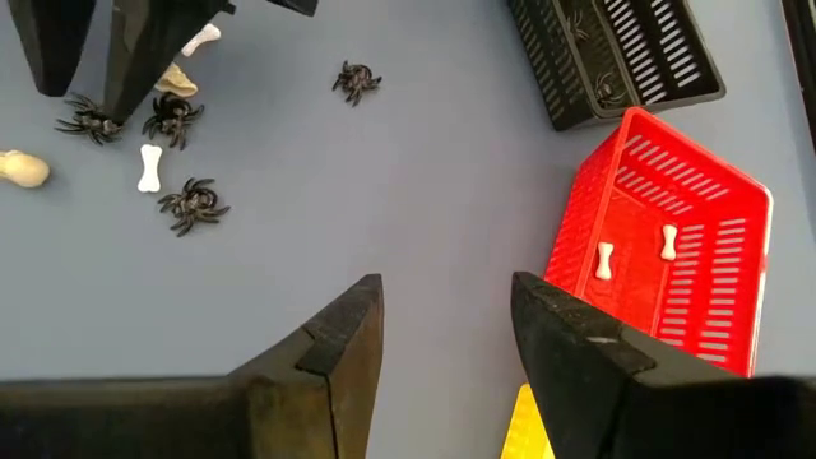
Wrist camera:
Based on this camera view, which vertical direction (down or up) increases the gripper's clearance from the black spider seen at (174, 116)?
down
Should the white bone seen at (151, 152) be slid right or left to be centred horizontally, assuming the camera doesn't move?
right
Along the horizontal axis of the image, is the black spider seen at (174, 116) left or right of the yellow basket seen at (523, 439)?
left
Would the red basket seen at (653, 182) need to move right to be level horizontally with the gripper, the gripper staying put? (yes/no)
No
